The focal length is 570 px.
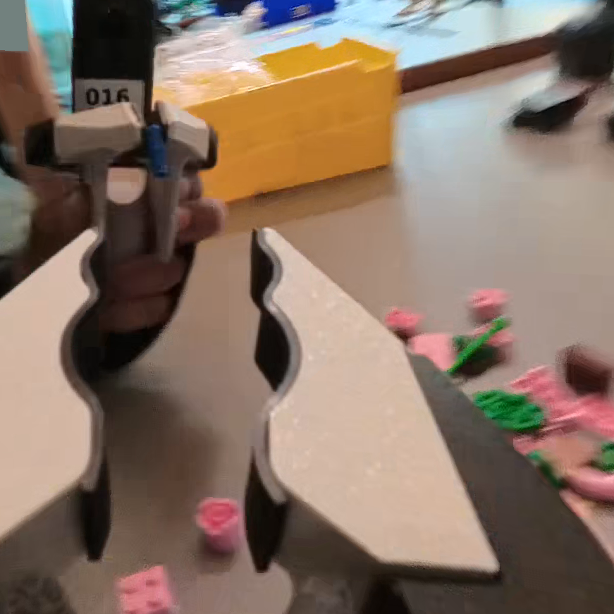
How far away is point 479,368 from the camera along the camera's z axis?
0.298m

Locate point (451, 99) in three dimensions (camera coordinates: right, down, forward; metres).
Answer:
(0.163, -0.256, 0.732)

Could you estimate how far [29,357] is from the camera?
8.3 cm

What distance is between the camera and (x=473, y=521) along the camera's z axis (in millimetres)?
74

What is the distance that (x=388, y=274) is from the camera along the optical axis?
391mm

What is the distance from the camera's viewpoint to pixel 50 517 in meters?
0.064

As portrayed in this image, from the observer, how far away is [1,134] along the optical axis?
2.042m

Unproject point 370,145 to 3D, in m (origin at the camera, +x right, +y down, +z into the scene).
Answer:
(0.052, -0.154, 0.549)

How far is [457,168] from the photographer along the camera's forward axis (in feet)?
1.738

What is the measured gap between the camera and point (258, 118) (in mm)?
507

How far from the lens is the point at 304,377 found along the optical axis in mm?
90

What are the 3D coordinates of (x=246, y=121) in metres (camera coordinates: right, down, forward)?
(-0.059, -0.171, 0.507)
